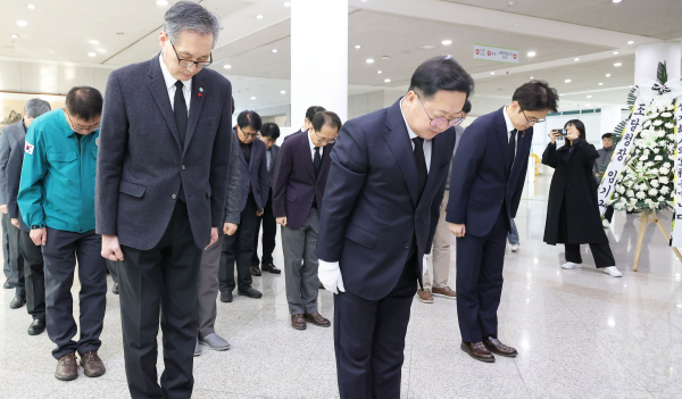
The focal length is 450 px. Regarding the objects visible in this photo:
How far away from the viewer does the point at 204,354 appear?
2.97 meters

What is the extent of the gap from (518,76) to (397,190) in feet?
52.4

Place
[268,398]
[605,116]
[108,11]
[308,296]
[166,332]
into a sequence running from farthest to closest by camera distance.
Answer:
[605,116] → [108,11] → [308,296] → [268,398] → [166,332]

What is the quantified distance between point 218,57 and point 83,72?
15.2ft

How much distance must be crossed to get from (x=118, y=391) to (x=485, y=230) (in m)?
2.29

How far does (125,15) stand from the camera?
8.82 meters

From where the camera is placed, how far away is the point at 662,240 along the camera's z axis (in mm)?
7445

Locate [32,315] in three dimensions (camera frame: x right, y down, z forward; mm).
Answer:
(-2315, 870, 3412)

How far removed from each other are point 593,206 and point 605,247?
48 cm

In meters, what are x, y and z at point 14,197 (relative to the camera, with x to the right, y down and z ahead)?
(-2.23, -0.02, 3.10)

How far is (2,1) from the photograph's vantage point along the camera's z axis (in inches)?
322

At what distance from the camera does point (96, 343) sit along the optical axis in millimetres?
2727

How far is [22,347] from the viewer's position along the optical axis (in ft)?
9.96

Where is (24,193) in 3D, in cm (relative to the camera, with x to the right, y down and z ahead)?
(-181, -3, 260)

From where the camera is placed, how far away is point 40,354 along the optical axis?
9.61 feet

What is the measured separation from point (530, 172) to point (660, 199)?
1945 centimetres

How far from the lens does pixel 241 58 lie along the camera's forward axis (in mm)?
12805

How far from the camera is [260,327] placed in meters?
3.48

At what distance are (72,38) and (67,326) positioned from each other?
10224mm

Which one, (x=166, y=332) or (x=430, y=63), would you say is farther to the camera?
(x=166, y=332)

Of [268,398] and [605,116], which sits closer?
[268,398]

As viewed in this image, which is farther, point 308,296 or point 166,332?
point 308,296

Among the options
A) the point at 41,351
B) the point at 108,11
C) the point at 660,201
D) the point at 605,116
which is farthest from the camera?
the point at 605,116
